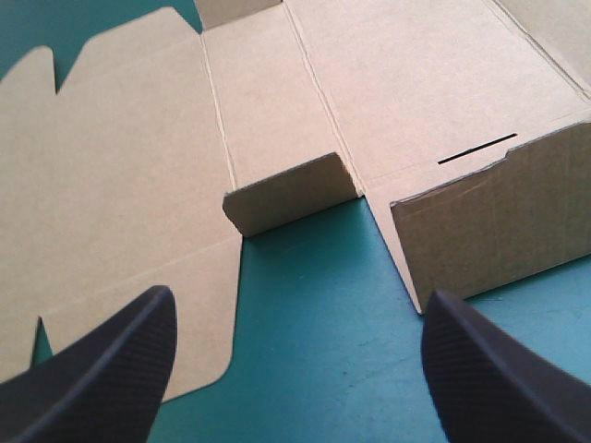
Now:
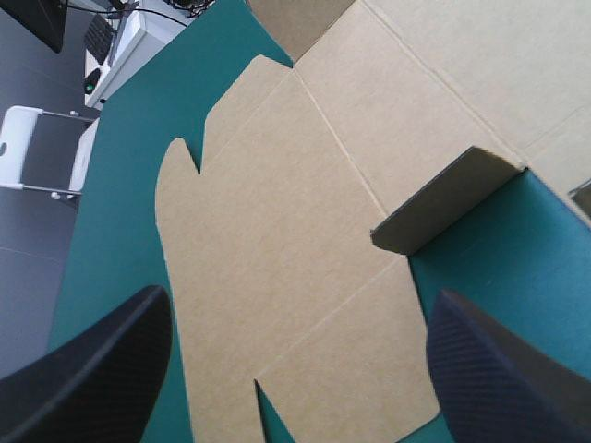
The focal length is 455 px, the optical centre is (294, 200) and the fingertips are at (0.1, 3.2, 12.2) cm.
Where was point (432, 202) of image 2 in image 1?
[285, 189]
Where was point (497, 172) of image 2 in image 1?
[342, 187]
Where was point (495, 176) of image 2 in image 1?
[339, 190]
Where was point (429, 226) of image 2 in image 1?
[273, 214]
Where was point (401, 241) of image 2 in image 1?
[244, 218]
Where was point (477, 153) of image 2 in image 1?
[335, 160]
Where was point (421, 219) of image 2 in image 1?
[270, 203]
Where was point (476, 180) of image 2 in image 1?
[325, 186]
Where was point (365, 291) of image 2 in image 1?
[192, 258]
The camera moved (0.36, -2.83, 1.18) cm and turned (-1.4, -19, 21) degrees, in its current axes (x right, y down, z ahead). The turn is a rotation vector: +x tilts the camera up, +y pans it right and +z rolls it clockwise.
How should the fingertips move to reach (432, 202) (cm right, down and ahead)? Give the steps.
In image 1: (285, 189)
Lens distortion: small
Without the rotation = (285, 189) rotated by (1.4, 19, -21) degrees = (431, 153)
Disparity in y = 153 - 202 = -49 px
Pixels from centre = 153 - 200 = -47 px
Depth = (focal length · move down - pixels from centre · move ahead) / disparity = (455 · (-2.83) - (-47) · 1.18) / (-49) = (-1287.65 - (-55.46)) / (-49) = -1232.19 / (-49) = 25.1 cm
Right of the camera = (x - centre x) · depth / focal length = (432 - 294) · 25.1 / 455 = 7.6 cm
Down from the camera = (y - centre y) · depth / focal length = (202 - 200) · 25.1 / 455 = 0.1 cm
From the fingertips = (right, down, depth) - fingertips = (7.6, 0.1, 25.1) - (0.1, 3.2, 12.2) = (7.5, -3.1, 12.9) cm
Would closing now pinch that exact spot? no
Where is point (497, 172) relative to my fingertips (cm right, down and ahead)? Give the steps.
In image 1: (342, 187)
Lens distortion: small
Without the rotation = (342, 187) rotated by (1.4, 19, -21) degrees = (492, 127)
Disparity in y = 127 - 172 = -45 px
Pixels from centre = 127 - 200 = -73 px
Depth = (focal length · move down - pixels from centre · move ahead) / disparity = (455 · (-2.83) - (-73) · 1.18) / (-45) = (-1287.65 - (-86.14)) / (-45) = -1201.51 / (-45) = 26.7 cm
Right of the camera = (x - centre x) · depth / focal length = (497 - 294) · 26.7 / 455 = 11.9 cm
Down from the camera = (y - centre y) · depth / focal length = (172 - 200) · 26.7 / 455 = -1.6 cm
From the fingertips = (right, down, depth) - fingertips = (11.9, -1.6, 26.7) - (0.1, 3.2, 12.2) = (11.8, -4.8, 14.5) cm
Would closing now pinch that exact spot? no
